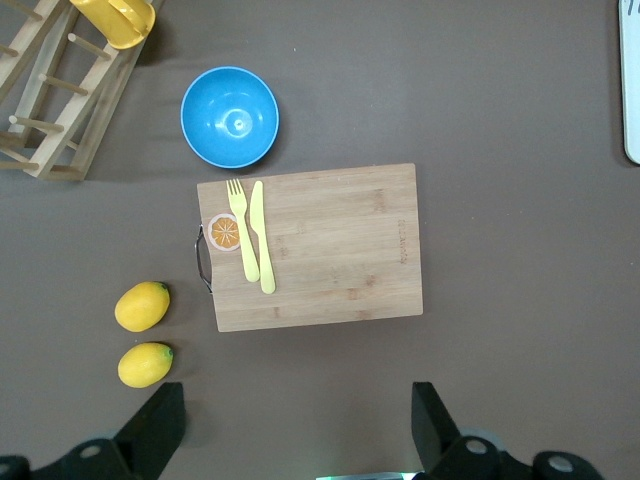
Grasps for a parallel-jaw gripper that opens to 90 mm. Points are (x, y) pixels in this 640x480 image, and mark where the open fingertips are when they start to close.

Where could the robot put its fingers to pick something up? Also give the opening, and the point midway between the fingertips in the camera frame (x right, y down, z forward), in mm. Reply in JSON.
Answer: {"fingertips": [[129, 282], [163, 326]], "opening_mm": 85, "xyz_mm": [-274, 93, 598]}

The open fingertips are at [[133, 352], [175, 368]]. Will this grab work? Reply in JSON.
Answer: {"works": false, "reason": "finger_hits_object"}

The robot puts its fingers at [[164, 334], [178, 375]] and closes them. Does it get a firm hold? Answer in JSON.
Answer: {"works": false, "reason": "slips"}

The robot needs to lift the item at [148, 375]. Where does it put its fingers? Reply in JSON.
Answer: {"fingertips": [[126, 343], [168, 380]]}

